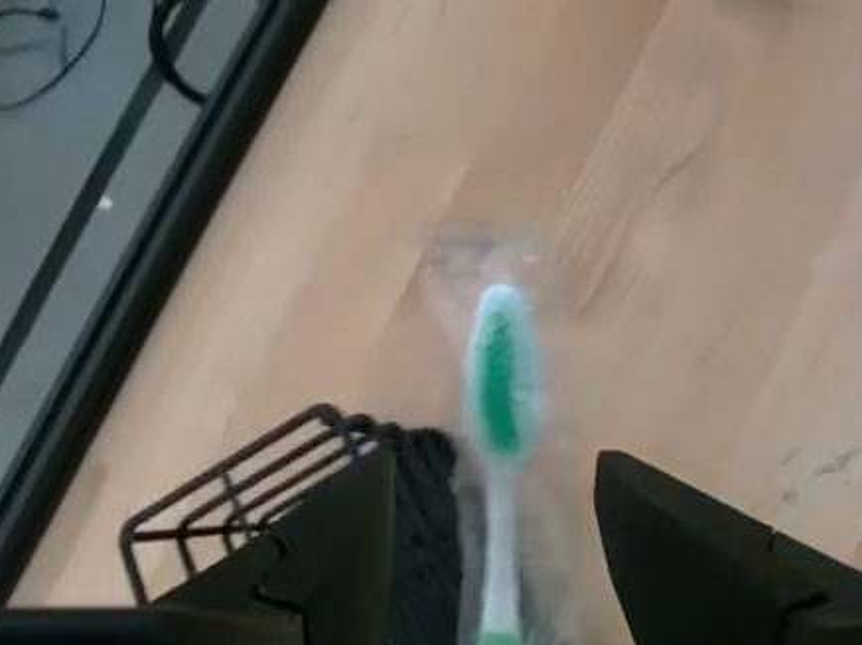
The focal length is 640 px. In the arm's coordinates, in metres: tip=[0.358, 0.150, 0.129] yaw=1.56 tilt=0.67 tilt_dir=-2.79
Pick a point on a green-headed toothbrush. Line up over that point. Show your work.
Green-headed toothbrush: at (498, 474)
Spot straight below the gripper: (563, 505)
Gap right in the image ≈ -0.023 m
Gap up in the image ≈ 0.012 m
Image right, in the arm's axes = (cos(yaw), sin(yaw)) = (cos(1.56), sin(1.56)) = (0.011, 1.000)
Image up, in the arm's axes = (-sin(yaw), cos(yaw)) = (-1.000, 0.011)
Move = gap right × image right + gap up × image up = -0.023 × (0.011, 1.000) + 0.012 × (-1.000, 0.011) = (-0.012, -0.023) m
Goal = tip + move = (0.358, 0.150) + (-0.012, -0.023) = (0.346, 0.127) m
Length of the move = √((-0.012)² + (-0.023)²) = 0.026 m
Lined up to begin with (within 0.02 m)? 0.026 ≥ 0.02, so no
